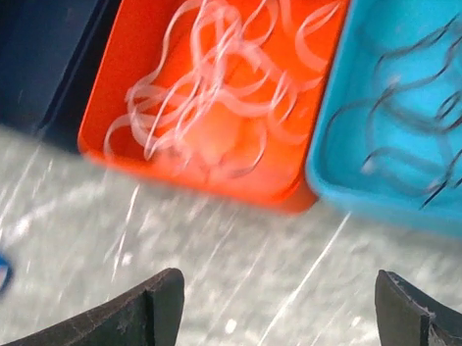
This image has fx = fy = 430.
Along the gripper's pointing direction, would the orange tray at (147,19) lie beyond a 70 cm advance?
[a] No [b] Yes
[a]
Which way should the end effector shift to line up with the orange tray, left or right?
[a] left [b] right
[a]
